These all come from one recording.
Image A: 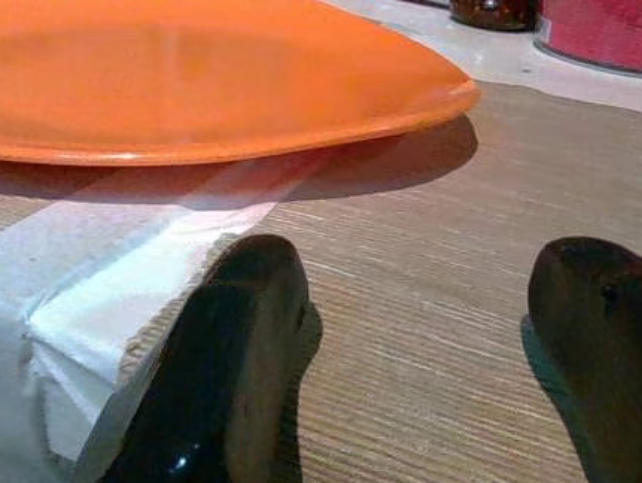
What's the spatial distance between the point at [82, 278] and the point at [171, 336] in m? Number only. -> 0.054
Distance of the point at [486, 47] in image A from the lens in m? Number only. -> 0.365
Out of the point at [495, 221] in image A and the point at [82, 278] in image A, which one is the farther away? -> point at [495, 221] in image A
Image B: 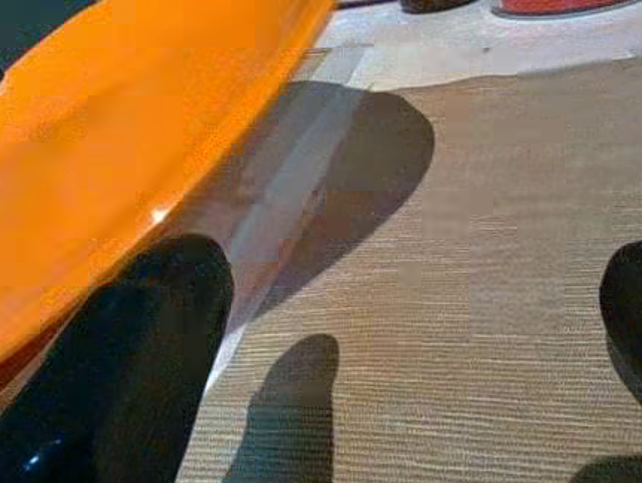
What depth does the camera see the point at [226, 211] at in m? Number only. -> 0.214
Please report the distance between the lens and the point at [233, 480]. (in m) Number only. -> 0.116
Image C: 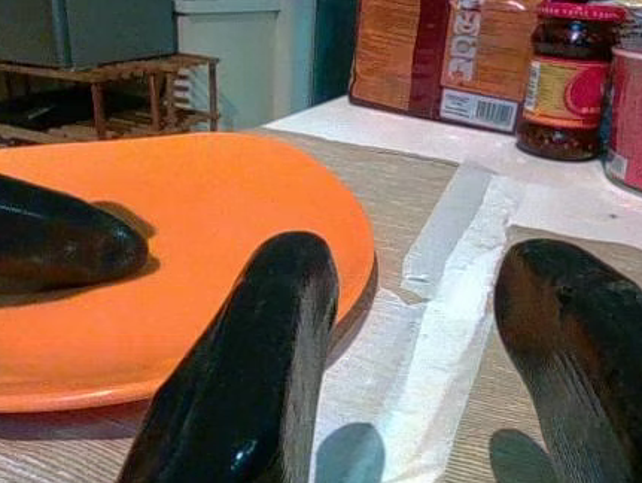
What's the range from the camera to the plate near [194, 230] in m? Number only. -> 0.261
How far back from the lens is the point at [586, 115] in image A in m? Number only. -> 0.250
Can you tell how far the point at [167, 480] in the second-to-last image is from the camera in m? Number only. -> 0.082
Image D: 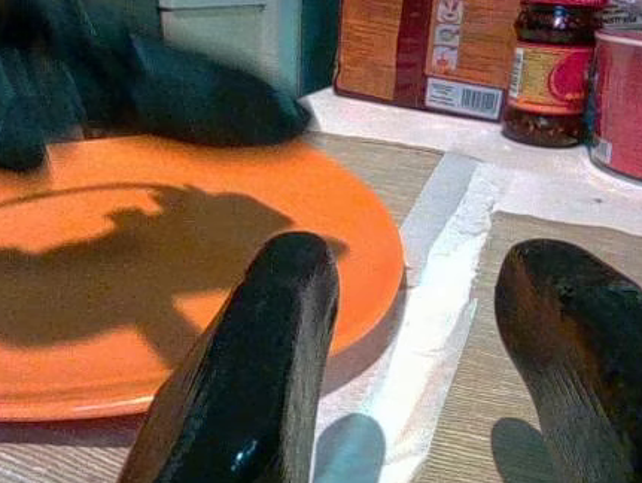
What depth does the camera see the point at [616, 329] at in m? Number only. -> 0.068
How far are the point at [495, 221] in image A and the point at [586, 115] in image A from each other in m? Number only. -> 0.126
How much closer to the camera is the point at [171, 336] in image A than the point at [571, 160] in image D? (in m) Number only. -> 0.319
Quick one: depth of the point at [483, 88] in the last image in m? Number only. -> 0.478
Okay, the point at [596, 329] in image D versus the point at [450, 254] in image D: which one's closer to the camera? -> point at [596, 329] in image D
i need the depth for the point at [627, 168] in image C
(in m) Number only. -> 0.364
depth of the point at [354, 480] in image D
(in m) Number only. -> 0.140
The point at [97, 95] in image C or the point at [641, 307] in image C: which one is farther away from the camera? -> point at [97, 95] in image C
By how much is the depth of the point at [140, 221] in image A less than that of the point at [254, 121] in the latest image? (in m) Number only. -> 0.027
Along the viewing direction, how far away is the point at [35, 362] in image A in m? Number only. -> 0.114
